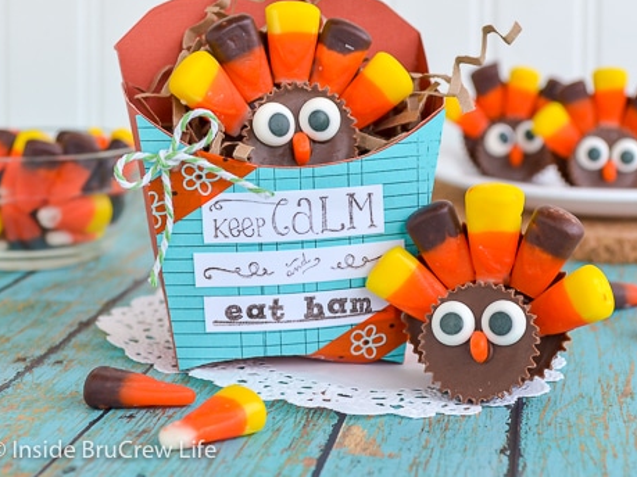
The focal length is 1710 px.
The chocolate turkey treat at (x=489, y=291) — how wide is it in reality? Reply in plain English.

Just about 0.050 m.

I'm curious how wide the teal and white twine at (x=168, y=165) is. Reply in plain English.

My estimate is 0.033 m.

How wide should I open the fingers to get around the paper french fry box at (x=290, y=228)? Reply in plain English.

Just about 0.081 m.

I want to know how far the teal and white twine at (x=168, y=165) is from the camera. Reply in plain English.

Estimated at 0.372 m.

